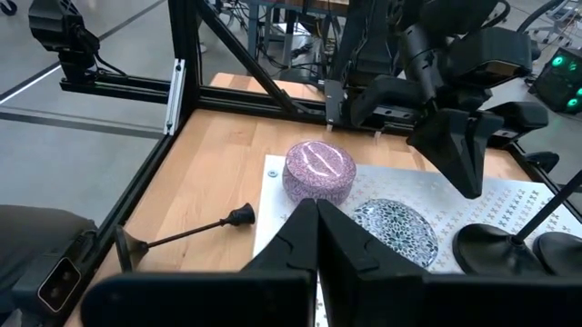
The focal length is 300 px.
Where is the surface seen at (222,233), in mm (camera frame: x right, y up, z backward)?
(-95, -101, -413)

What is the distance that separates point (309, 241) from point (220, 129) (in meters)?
0.55

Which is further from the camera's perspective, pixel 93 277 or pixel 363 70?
pixel 363 70

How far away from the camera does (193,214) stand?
1.417 feet

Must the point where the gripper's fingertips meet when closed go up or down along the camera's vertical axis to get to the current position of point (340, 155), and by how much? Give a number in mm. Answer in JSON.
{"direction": "up", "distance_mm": 24}

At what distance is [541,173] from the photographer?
1.910 ft

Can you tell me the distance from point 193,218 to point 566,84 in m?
3.67

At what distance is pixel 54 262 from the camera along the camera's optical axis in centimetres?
29.9

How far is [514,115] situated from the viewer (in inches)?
11.24

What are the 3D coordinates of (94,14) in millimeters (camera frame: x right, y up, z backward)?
(-2131, 1608, -3182)

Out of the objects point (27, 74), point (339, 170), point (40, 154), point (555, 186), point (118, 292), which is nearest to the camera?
point (118, 292)

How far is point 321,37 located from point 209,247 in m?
2.95

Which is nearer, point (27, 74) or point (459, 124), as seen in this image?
point (459, 124)

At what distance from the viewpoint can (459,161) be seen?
0.868ft

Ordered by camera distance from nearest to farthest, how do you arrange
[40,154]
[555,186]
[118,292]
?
[118,292], [555,186], [40,154]

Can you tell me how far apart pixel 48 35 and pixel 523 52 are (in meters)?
0.73

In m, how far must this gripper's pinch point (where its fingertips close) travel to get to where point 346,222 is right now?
0.03

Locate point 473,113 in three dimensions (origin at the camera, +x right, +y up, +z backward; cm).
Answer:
(17.1, 4.6, -27.4)

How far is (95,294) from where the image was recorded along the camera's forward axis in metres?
0.03

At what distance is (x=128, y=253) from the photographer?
31.9 centimetres

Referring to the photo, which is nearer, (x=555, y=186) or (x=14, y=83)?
(x=555, y=186)

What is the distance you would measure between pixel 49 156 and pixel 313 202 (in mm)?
1986

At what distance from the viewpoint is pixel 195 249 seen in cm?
39.0

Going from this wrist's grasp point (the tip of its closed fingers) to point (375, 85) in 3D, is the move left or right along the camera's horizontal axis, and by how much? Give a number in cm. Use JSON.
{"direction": "right", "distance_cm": 6.5}

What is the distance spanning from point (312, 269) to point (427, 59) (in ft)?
1.01

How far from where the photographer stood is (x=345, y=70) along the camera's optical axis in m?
0.60

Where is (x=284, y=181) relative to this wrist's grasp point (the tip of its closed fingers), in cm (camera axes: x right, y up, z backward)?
(-1.6, 0.1, -15.3)
